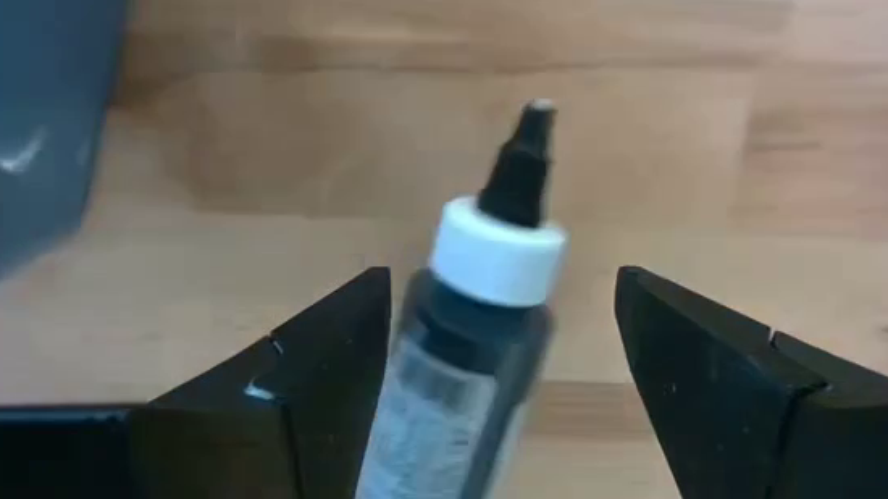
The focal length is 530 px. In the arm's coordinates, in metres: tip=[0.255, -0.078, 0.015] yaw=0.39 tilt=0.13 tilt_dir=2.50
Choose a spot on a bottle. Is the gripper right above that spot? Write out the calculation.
Bottle: pixel (477, 323)
Spot straight below the gripper: (517, 294)
Gap right in the image: about -0.008 m
Gap up in the image: about -0.005 m
Image right, in the arm's axes = (cos(yaw), sin(yaw)) = (cos(0.39), sin(0.39)) = (0.925, 0.380)
Image up, in the arm's axes = (-sin(yaw), cos(yaw)) = (-0.380, 0.925)
Move = gap right * image right + gap up * image up = -0.008 * (0.925, 0.380) + (-0.005) * (-0.380, 0.925) = (-0.006, -0.008) m
New position = tip + move = (0.255, -0.078) + (-0.006, -0.008) = (0.249, -0.086) m
Distance to move = sqrt((-0.006)^2 + (-0.008)^2) = 0.010 m
Lined up (within 0.02 m)? 0.010 < 0.02, so yes
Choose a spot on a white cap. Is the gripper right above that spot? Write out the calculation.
White cap: pixel (494, 259)
Spot straight below the gripper: (517, 294)
Gap right in the image: about -0.004 m
Gap up in the image: about 0.008 m
Image right, in the arm's axes = (cos(yaw), sin(yaw)) = (cos(0.39), sin(0.39)) = (0.925, 0.380)
Image up, in the arm's axes = (-sin(yaw), cos(yaw)) = (-0.380, 0.925)
Move = gap right * image right + gap up * image up = -0.004 * (0.925, 0.380) + 0.008 * (-0.380, 0.925) = (-0.007, 0.006) m
New position = tip + move = (0.255, -0.078) + (-0.007, 0.006) = (0.248, -0.072) m
Distance to move = sqrt((-0.007)^2 + 0.006^2) = 0.009 m
Lined up (within 0.02 m)? 0.009 < 0.02, so yes
